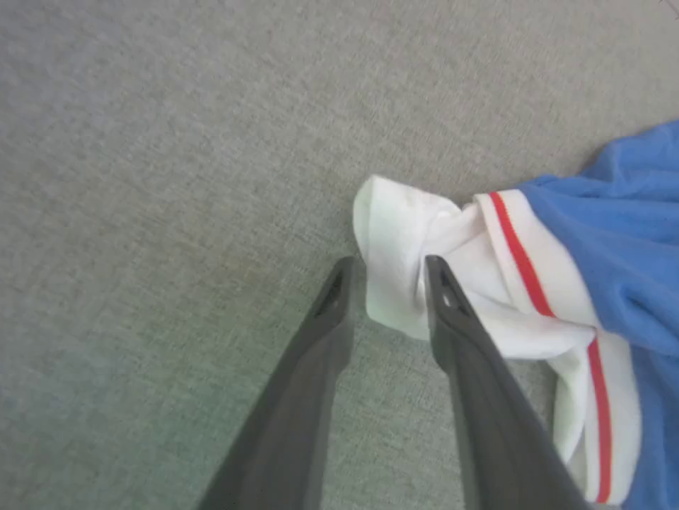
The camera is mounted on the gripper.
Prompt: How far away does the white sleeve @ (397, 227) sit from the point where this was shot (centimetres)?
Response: 10.9 centimetres from the camera.

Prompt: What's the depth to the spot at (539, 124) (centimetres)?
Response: Its depth is about 14.6 centimetres.

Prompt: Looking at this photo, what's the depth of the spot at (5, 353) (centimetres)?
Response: Looks like 9.7 centimetres.

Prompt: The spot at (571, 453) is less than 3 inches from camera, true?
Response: No.

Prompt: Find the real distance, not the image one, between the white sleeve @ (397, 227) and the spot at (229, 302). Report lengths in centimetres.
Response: Looks like 5.7 centimetres.

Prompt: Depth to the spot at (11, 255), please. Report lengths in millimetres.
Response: Close to 99 millimetres.

